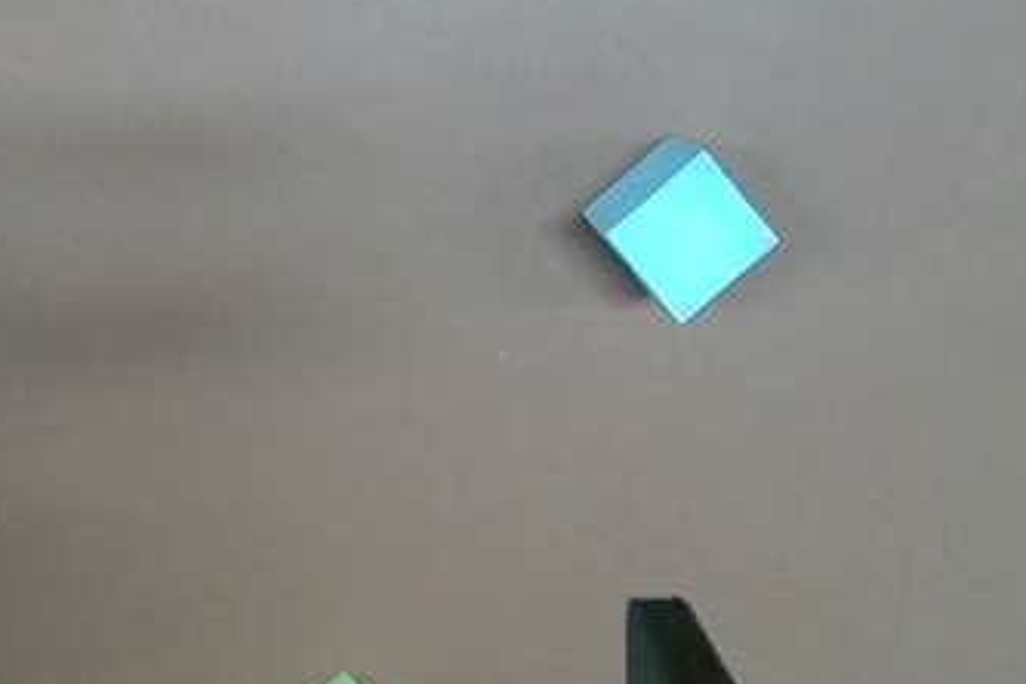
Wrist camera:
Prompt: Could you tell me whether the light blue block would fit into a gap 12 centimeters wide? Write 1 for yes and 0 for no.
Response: 1

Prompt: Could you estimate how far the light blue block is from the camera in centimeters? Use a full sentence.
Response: Looking through the camera, the light blue block is about 55 centimeters away.

